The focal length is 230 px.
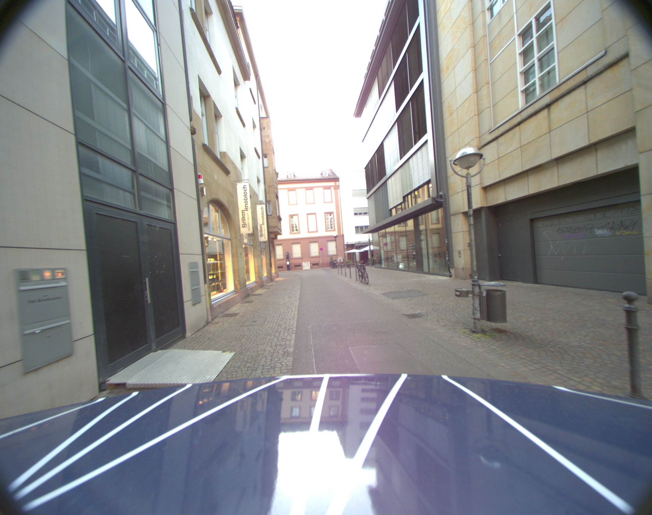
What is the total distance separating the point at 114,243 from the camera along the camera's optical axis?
3.21m

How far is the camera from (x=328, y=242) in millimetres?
35558

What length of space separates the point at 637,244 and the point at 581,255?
1.19 metres

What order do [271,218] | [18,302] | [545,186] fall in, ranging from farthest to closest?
1. [271,218]
2. [545,186]
3. [18,302]

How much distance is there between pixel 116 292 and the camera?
322 centimetres

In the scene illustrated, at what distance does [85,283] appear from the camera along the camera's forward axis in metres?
2.77

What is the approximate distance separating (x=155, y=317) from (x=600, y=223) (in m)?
10.8

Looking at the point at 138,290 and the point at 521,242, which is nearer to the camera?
the point at 138,290

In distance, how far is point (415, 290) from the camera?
385 inches

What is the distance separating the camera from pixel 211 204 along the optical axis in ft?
23.6

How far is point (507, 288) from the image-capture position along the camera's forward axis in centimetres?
852

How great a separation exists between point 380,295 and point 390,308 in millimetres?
2209

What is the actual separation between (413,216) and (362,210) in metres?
21.9

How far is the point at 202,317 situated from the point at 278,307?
9.59ft

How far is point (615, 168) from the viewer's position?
5.41m

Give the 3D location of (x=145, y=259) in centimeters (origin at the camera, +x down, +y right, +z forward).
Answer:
(-2, -306, 386)

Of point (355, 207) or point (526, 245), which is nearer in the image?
point (526, 245)

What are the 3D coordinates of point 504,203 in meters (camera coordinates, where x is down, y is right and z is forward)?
(-2.07, 6.51, 8.43)

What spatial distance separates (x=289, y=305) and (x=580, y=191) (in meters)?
9.46

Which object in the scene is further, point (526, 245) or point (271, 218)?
point (271, 218)

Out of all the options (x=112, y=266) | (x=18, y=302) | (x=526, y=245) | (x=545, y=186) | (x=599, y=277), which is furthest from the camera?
(x=526, y=245)

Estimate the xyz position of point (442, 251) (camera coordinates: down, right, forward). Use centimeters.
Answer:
(-55, 713, 1424)

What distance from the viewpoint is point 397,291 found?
32.6 ft
